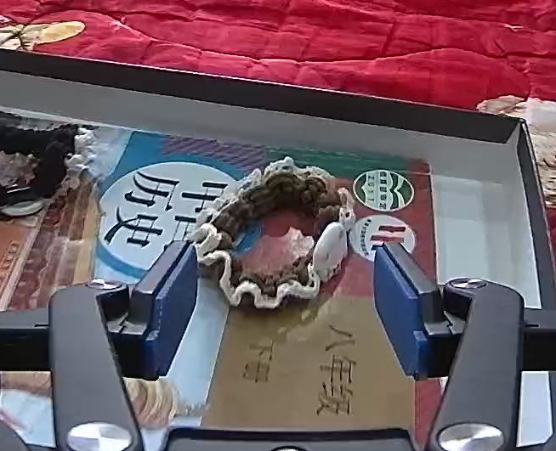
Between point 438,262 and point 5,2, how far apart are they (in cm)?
40.3

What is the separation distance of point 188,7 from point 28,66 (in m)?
0.165

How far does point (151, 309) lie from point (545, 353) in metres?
0.061

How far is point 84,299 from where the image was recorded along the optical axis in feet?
0.304

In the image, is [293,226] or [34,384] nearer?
[34,384]

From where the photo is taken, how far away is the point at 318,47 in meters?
0.418

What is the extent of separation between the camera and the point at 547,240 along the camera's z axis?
0.773ft

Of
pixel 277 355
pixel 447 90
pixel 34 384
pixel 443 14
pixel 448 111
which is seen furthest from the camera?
pixel 443 14

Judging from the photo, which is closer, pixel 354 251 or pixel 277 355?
pixel 277 355

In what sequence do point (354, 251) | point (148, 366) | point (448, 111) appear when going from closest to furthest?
point (148, 366), point (354, 251), point (448, 111)

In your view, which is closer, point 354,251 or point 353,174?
point 354,251

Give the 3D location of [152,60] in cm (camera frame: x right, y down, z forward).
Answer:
(-8.3, -10.7, 40.0)

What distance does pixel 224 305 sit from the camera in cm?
25.3

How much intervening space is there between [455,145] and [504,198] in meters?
0.038

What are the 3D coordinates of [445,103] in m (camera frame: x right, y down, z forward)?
(0.103, -0.073, 0.374)

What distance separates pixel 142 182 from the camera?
304mm

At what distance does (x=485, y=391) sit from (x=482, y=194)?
24.6 cm

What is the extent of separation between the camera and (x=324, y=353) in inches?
9.35

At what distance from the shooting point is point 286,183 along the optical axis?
0.282m

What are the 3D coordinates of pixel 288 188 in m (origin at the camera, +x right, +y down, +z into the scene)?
(0.005, -0.017, 0.283)

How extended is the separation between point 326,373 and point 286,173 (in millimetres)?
96

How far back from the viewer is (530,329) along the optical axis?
89 millimetres

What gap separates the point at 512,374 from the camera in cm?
7.2
